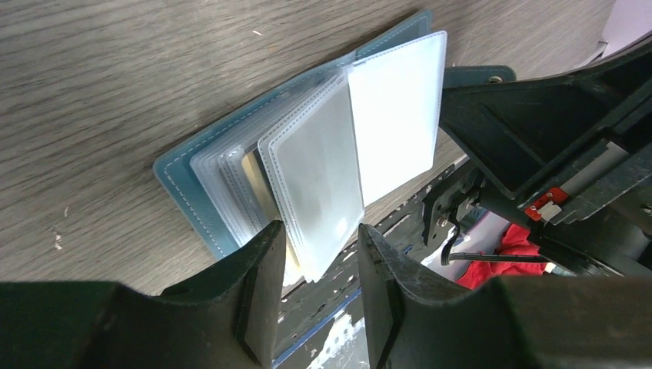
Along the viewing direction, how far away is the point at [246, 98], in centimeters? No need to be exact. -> 13 centimeters
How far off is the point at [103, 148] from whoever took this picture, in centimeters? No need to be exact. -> 11 centimeters
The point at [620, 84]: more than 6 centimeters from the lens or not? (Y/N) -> Y
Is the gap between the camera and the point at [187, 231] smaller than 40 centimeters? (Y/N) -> Y
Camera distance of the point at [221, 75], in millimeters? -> 122 millimeters
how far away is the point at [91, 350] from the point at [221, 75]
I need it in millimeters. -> 109 millimeters
